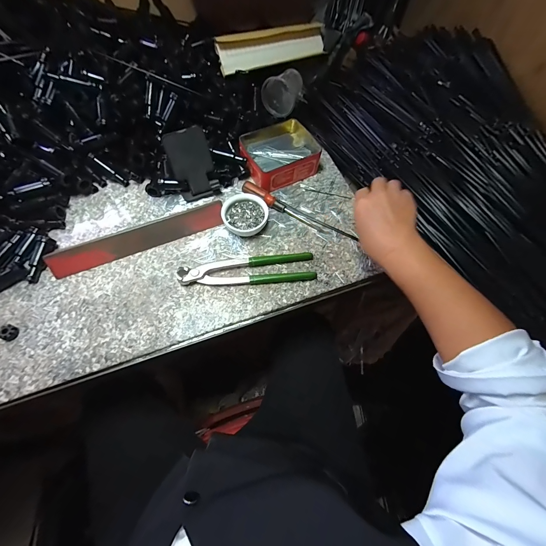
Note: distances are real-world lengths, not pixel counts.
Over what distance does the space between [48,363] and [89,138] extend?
0.349 meters

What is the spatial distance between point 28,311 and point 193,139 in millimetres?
338

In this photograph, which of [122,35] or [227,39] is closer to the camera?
[122,35]

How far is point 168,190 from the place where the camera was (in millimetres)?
457

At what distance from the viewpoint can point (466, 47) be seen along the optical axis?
473 mm

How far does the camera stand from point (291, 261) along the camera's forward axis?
0.415 meters

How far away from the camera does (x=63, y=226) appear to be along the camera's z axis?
428 mm

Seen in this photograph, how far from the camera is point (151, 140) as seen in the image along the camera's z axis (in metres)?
0.477

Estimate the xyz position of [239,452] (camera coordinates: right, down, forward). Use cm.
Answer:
(-3.9, 21.2, 31.6)

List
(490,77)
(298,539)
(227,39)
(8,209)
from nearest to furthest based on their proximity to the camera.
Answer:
(298,539) < (8,209) < (490,77) < (227,39)

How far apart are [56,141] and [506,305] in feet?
2.298

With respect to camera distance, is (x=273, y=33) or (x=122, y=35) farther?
(x=273, y=33)

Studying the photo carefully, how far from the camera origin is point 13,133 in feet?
1.355

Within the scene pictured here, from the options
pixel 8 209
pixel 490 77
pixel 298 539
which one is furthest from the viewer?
pixel 490 77

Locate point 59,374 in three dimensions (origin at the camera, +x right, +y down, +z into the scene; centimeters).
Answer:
(-26.7, 12.7, 33.3)

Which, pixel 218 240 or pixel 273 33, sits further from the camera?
pixel 273 33

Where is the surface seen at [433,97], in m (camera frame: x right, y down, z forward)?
(0.265, -0.289, 0.439)

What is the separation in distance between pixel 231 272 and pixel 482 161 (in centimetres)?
41.6

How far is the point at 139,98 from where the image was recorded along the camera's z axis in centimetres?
44.1

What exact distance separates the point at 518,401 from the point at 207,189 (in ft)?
1.537

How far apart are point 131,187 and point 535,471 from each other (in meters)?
0.596

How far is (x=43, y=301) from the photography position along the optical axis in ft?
1.231

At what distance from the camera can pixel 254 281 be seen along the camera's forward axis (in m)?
0.389
